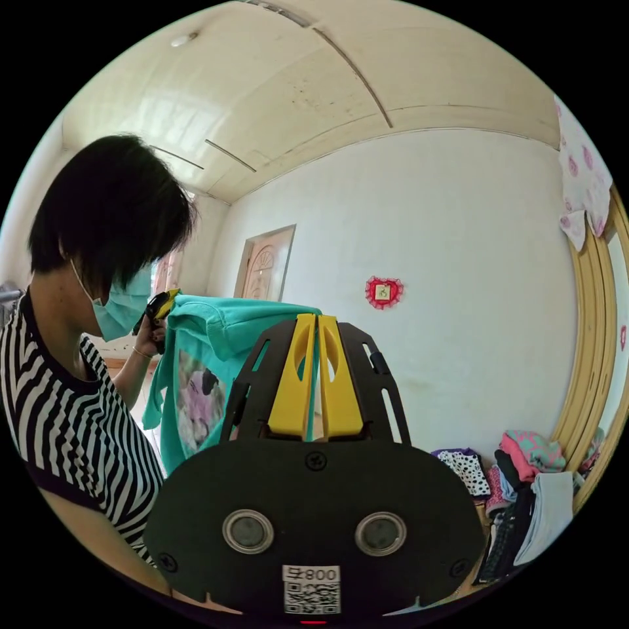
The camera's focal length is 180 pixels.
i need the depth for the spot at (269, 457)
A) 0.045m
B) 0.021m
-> A)
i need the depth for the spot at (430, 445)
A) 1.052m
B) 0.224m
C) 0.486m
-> A)
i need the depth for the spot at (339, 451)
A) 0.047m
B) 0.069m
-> A)
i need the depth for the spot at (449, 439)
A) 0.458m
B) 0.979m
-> B)
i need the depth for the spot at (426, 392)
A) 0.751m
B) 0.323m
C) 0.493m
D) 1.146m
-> D)
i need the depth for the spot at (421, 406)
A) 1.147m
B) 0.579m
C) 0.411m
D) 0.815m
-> A)
